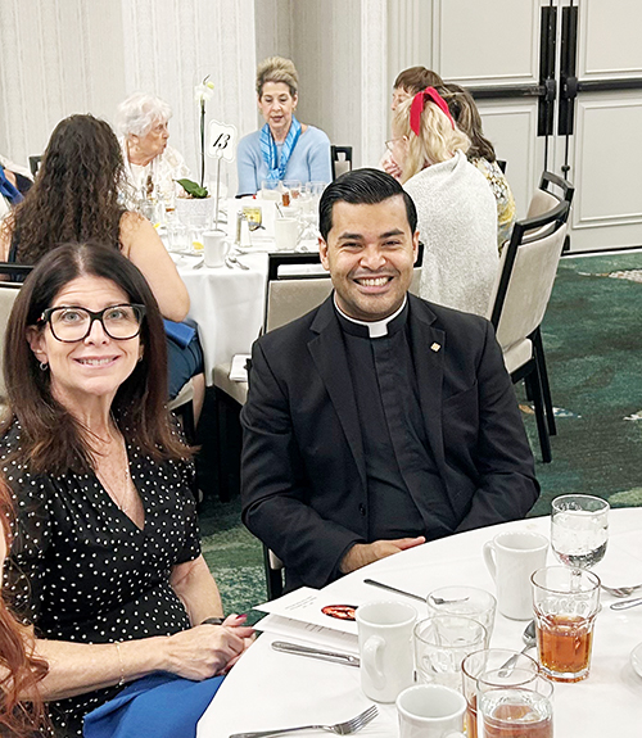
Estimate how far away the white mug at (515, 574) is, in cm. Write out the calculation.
Opposite edges: (516, 530), (516, 620)
Actual span ≈ 13.0 cm
Apparent span = 620 − 530 = 90 px
Focal length ≈ 1070 px
Depth = focal length × actual span ÷ apparent span = 1070 × 13.0 ÷ 90 = 154.6 cm
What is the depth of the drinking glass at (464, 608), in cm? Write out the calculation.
Opposite edges: (427, 595), (492, 631)
Actual span ≈ 9.8 cm
Apparent span = √((492 − 427)² + (631 − 595)²) = 74 px
Depth = focal length × actual span ÷ apparent span = 1070 × 9.8 ÷ 74 = 141.7 cm
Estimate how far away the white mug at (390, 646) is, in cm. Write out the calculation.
Opposite edges: (387, 601), (382, 703)
Actual span ≈ 12.8 cm
Apparent span = √((387 − 382)² + (703 − 601)²) = 102 px
Depth = focal length × actual span ÷ apparent span = 1070 × 12.8 ÷ 102 = 134.3 cm
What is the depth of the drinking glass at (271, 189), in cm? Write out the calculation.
Opposite edges: (276, 180), (276, 203)
Actual span ≈ 10.1 cm
Apparent span = 203 − 180 = 23 px
Depth = focal length × actual span ÷ apparent span = 1070 × 10.1 ÷ 23 = 469.9 cm
